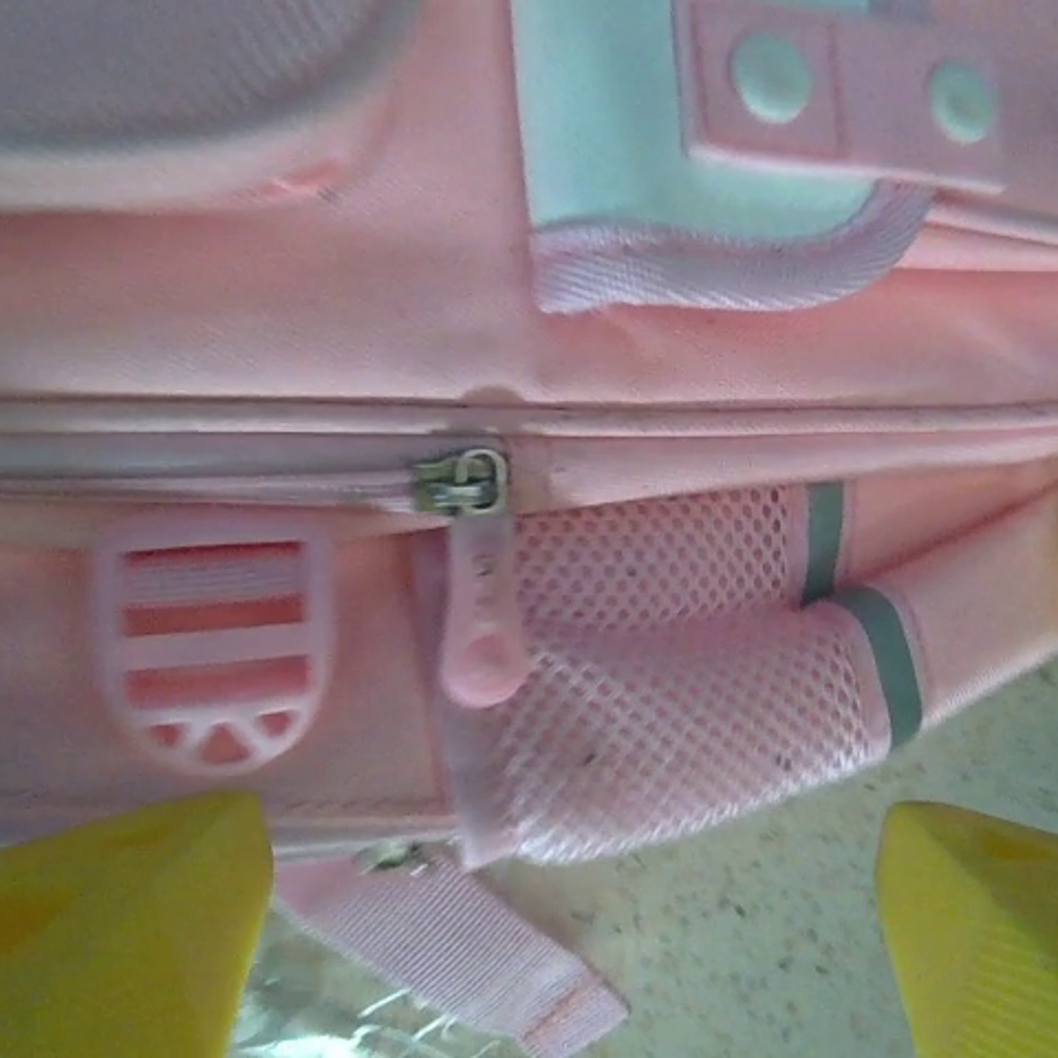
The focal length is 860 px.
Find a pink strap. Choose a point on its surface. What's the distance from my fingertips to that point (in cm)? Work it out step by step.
Where the fingertips would meet: pixel (571, 843), depth ≈ 9.3 cm
Pink strap: pixel (424, 924), depth ≈ 17.9 cm
Ahead = object depth - fingertip depth = 17.9 - 9.3 = 8.6 cm
Right of the fingertips ≈ -3.0 cm
Down from the fingertips ≈ 4.9 cm
Total distance = √(ahead² + right² + down²) = √(8.6² + (-3.0)² + 4.9²) = 10.3 cm
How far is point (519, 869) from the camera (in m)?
0.190
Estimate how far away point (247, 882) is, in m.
0.090
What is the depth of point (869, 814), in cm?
22.5
